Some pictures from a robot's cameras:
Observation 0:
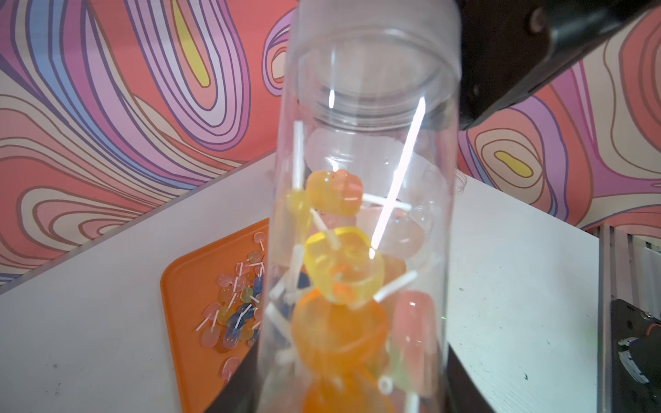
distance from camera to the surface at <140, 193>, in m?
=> 0.463 meters
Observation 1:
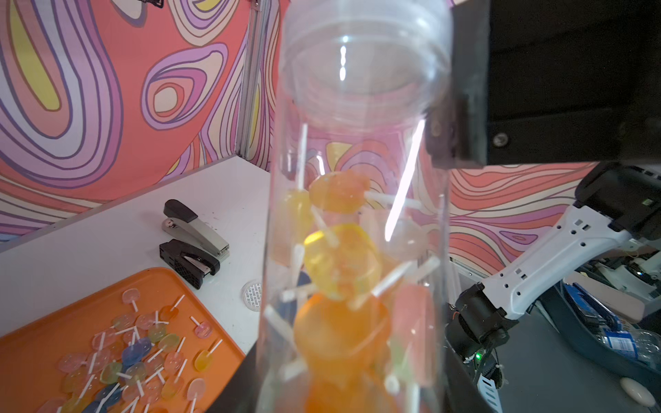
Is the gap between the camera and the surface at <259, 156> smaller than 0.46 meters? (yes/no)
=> no
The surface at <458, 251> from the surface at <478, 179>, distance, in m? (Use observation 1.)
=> 0.232 meters
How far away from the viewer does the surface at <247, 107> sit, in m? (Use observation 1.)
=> 0.787 meters
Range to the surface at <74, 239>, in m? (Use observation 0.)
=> 0.413 meters
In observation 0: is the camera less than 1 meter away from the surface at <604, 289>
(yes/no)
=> yes
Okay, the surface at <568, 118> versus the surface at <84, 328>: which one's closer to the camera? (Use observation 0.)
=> the surface at <84, 328>
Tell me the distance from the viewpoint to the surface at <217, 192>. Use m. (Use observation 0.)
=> 0.512 meters
